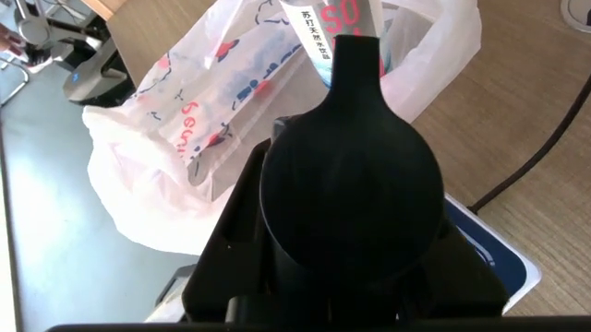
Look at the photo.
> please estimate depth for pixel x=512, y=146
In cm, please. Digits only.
23.5
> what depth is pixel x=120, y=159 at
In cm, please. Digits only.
24.8
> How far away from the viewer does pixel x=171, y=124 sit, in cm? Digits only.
29.5
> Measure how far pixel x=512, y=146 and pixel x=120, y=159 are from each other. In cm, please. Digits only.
31.6
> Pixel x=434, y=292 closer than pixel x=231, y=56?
Yep.
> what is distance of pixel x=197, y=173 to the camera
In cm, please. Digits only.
34.1
